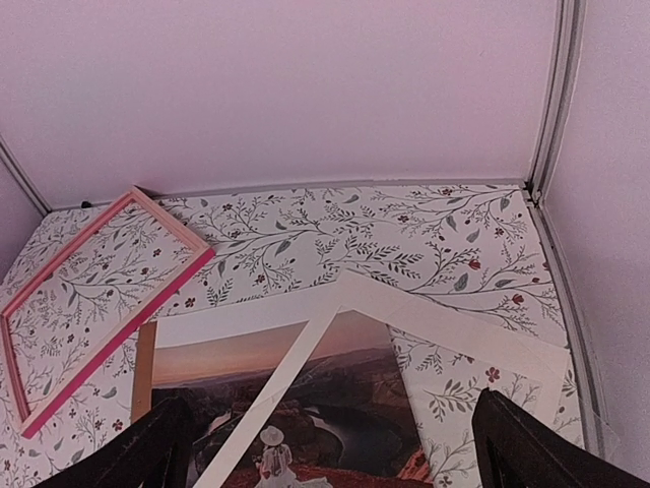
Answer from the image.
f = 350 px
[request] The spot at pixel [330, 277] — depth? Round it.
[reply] 45 cm.
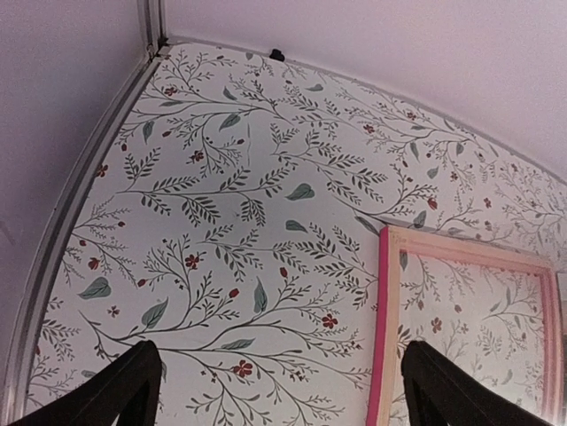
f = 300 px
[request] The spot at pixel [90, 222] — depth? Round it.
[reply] 26 cm.
